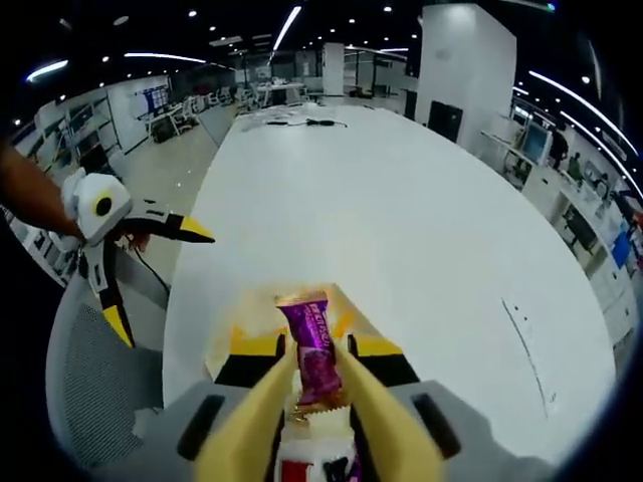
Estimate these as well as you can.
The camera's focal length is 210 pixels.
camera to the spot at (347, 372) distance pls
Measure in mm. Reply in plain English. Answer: It's about 81 millimetres away.
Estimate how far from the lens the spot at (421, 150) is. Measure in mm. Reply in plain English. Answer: Somewhere near 748 millimetres.
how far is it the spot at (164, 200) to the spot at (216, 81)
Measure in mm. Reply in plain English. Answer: Close to 4715 millimetres.
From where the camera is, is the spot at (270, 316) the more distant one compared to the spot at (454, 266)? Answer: no
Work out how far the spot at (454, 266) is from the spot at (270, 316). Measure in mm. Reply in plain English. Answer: Somewhere around 331 millimetres.
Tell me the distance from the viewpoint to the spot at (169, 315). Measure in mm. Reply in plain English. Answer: The camera is 269 millimetres from the spot at (169, 315).
